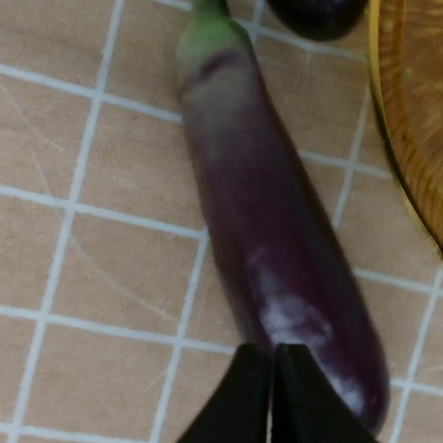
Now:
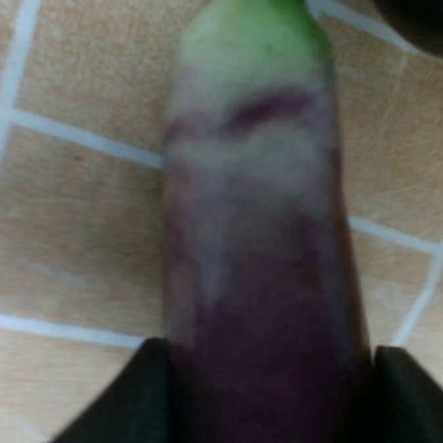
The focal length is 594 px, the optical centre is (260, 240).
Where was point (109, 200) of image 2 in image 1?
[153, 139]
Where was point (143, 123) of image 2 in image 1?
[168, 97]
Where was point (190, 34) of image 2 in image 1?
[188, 47]
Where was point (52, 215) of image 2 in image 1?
[124, 148]
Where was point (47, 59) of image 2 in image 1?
[118, 67]
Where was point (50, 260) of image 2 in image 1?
[124, 173]
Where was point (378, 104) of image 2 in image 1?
[296, 80]
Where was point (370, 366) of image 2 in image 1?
on the gripper
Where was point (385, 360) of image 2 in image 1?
on the gripper
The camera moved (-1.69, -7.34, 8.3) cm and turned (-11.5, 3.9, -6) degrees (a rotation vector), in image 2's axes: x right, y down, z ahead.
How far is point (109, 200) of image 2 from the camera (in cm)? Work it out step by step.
Same point in image 1: (153, 139)
Lens distortion: small
Corrected for the turn = (153, 139) rotated by (11.5, -3.9, 6) degrees = (122, -6)
Parallax in y = -6 − 200 = -206 px
Pixels from centre = -6 − 240 = -246 px
Depth = (focal length × move down − pixels from centre × move ahead) / parallax = (594 × (-7.34) − (-246) × 8.3) / (-206) = (-4359.96 − (-2041.8)) / (-206) = -2318.16 / (-206) = 11.3 cm
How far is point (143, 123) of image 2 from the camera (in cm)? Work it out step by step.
Same point in image 1: (168, 97)
Lens distortion: small
Corrected for the turn = (168, 97) rotated by (11.5, -3.9, 6) degrees = (141, -52)
Parallax in y = -52 − 123 = -175 px
Pixels from centre = -52 − 240 = -292 px
Depth = (focal length × move down − pixels from centre × move ahead) / parallax = (594 × (-7.34) − (-292) × 8.3) / (-175) = (-4359.96 − (-2423.6)) / (-175) = -1936.36 / (-175) = 11.1 cm
